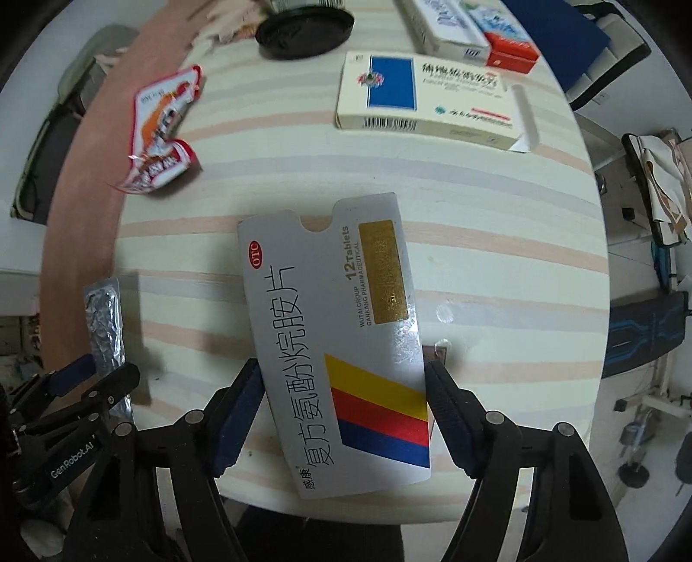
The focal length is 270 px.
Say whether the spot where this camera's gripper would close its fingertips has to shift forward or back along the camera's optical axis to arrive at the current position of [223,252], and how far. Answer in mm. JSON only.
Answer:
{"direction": "forward", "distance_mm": 37}

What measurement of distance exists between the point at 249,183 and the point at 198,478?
171mm

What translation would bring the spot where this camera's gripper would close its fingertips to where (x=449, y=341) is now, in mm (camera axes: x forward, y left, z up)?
(21, -63, 9)

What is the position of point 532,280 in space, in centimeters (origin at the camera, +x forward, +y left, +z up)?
(14.4, -12.5, 1.0)

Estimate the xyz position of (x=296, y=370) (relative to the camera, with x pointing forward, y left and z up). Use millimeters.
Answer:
(104, 18, -30)

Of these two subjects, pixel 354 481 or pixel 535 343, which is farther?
pixel 535 343

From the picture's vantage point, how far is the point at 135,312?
0.175m

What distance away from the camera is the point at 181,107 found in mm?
170

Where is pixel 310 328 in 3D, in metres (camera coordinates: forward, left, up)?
(0.104, 0.012, -0.013)

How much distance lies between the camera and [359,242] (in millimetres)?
104

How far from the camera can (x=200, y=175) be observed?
170 millimetres

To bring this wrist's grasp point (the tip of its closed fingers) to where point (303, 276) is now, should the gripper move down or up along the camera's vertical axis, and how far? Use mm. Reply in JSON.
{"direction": "up", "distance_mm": 44}

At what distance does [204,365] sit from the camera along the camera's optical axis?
16.7 cm

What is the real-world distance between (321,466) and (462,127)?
0.213 metres

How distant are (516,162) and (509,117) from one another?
0.125 ft

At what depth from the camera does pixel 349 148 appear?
15.8cm

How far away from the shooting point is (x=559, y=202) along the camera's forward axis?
14.1cm

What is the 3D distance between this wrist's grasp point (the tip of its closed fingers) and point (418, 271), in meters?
0.072

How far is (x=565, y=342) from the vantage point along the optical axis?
13.9cm

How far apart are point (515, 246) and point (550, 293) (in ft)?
0.139

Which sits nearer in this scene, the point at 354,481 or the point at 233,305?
the point at 354,481

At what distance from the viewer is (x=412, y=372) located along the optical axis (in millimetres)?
104

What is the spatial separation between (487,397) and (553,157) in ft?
0.618

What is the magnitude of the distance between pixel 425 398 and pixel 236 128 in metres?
0.218
